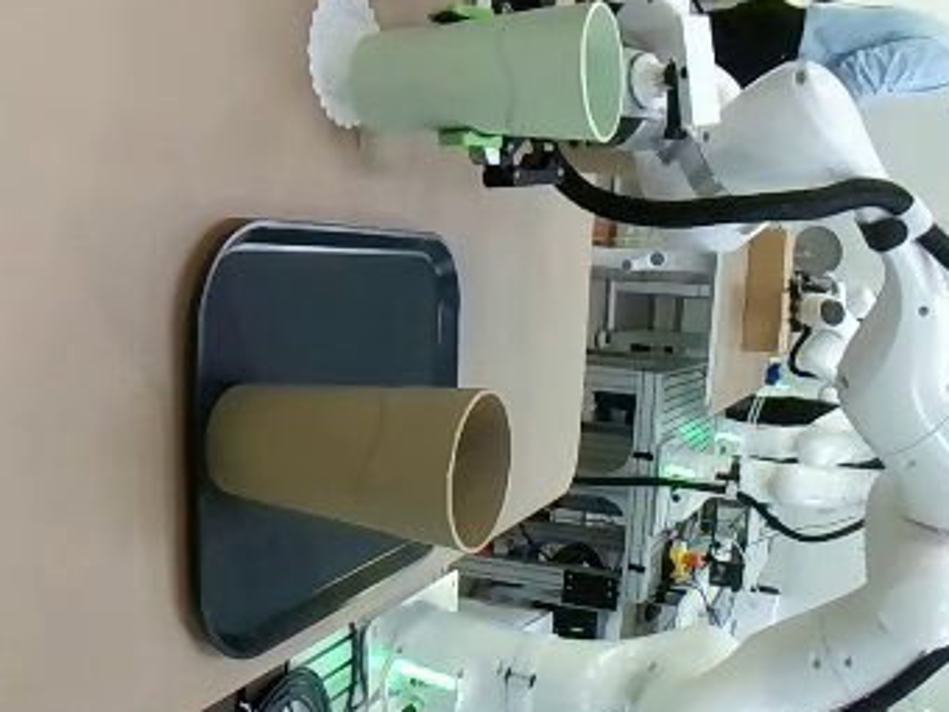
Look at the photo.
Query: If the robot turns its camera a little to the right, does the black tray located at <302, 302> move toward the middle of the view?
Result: no
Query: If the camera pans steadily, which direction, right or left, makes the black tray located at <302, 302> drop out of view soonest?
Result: right
